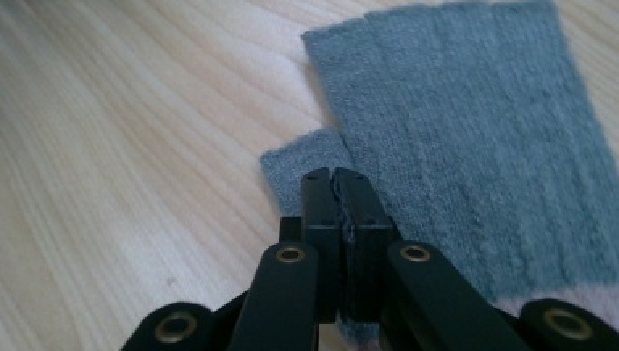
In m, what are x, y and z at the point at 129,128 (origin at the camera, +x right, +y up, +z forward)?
(-0.066, 0.018, 0.127)

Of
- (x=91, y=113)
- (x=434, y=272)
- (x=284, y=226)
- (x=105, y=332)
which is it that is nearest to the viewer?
(x=434, y=272)

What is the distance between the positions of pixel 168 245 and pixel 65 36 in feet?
0.323

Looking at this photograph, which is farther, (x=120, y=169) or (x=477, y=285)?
(x=120, y=169)

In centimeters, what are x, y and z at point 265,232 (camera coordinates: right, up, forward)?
(-1.5, -1.9, 11.5)

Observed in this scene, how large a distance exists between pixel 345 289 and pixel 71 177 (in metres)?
0.106

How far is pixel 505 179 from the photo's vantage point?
9.5 centimetres

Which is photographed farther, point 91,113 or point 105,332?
point 91,113

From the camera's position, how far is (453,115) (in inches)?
3.94

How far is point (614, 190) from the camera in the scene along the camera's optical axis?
9.9cm

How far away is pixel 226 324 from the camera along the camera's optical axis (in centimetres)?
6.3

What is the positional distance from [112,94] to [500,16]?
141mm

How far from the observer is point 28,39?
0.139 meters

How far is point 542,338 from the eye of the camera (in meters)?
0.055

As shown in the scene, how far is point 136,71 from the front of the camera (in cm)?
13.3

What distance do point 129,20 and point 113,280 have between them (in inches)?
4.02

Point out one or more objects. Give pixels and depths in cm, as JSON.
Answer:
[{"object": "grey fingerless glove", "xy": [477, 131], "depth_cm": 9.9}, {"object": "pink cuff", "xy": [605, 300], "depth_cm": 8.9}]

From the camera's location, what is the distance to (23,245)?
117mm
